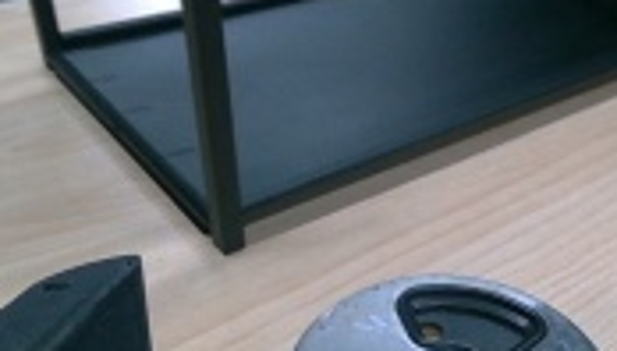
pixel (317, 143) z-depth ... 391 mm
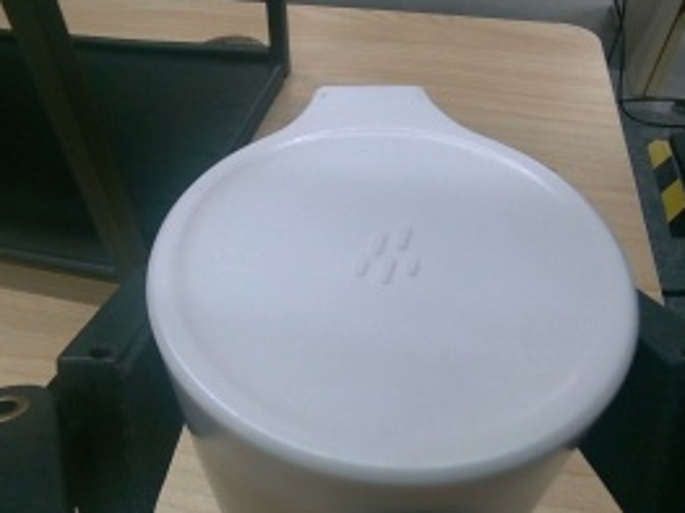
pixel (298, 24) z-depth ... 434 mm
